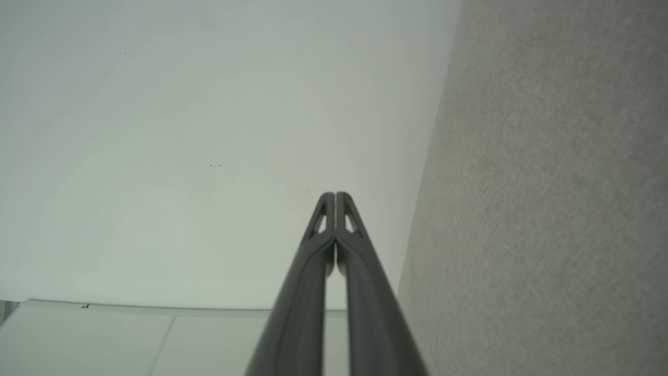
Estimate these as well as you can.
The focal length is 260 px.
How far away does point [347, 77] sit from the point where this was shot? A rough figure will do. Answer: 51 centimeters
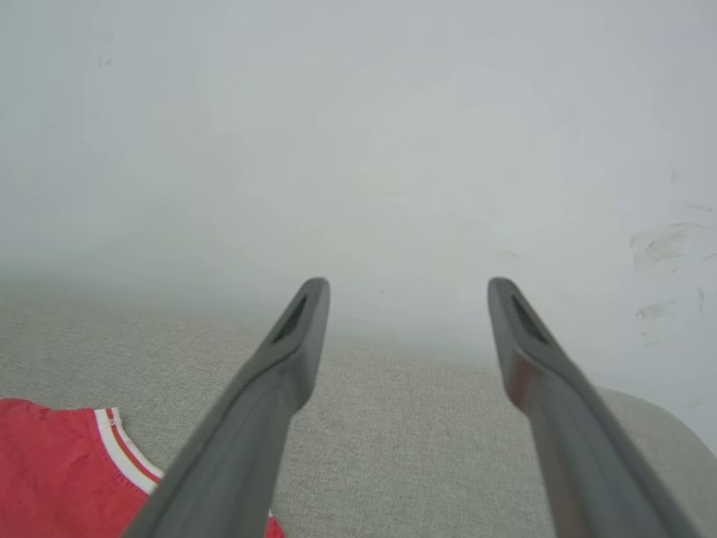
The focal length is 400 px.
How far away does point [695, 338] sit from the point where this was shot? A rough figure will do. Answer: 49 centimeters
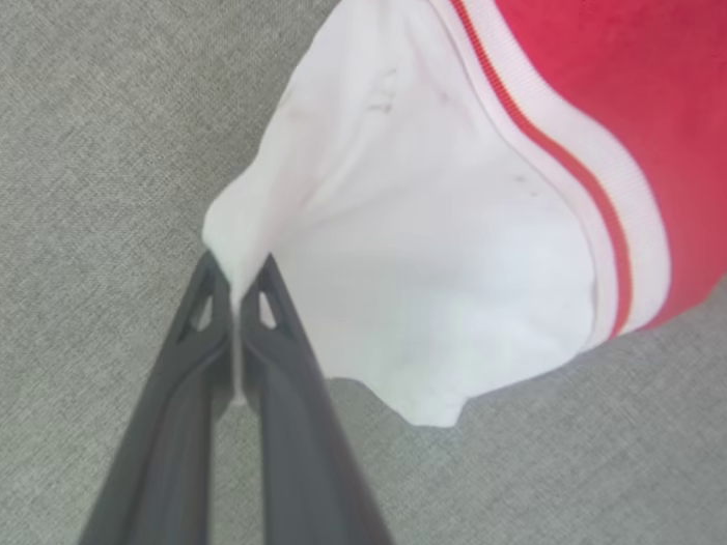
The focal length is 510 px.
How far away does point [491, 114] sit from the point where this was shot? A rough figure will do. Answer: 13 centimeters
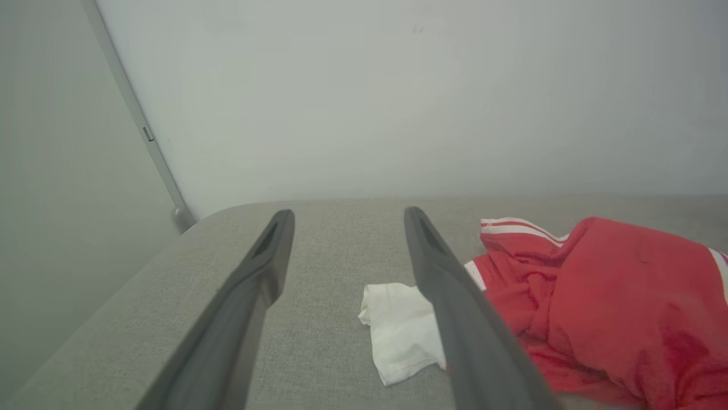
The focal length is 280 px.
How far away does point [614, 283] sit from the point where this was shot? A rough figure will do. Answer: 20 centimeters
